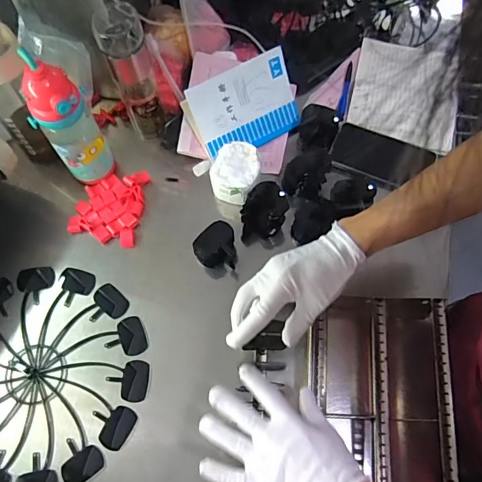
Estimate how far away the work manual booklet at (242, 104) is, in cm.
66.2
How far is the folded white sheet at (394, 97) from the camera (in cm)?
69.4
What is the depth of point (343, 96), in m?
0.70
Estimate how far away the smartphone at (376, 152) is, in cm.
65.3
